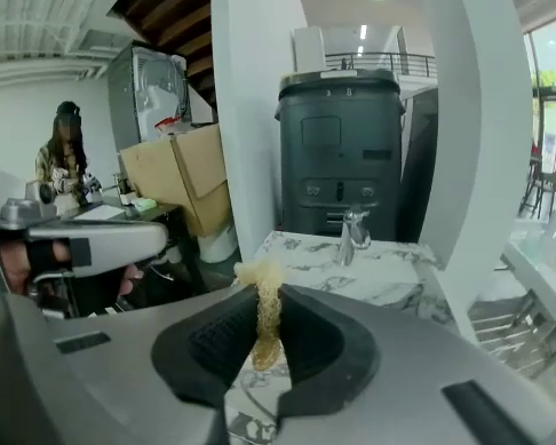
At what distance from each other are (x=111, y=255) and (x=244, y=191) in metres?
0.698

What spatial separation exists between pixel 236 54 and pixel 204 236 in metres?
0.837

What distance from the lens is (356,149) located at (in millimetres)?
611

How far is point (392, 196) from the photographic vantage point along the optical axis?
66.9 cm

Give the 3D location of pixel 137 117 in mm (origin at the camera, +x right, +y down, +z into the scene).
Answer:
(-1002, -725, 875)

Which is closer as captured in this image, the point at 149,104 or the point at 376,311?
the point at 376,311

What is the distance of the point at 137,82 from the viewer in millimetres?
775

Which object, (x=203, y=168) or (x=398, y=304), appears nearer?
(x=398, y=304)

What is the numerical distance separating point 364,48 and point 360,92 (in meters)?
3.533

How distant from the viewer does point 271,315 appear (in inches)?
4.13

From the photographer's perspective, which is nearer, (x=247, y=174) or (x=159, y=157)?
(x=159, y=157)

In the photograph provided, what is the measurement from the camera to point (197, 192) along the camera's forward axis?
2.055 feet

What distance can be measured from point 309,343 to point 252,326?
0.039m

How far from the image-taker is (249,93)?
0.683 m

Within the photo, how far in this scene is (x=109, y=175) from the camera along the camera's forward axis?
198.1cm

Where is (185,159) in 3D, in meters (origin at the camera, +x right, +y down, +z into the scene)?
(-0.331, -0.220, 0.545)

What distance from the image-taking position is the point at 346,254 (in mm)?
404
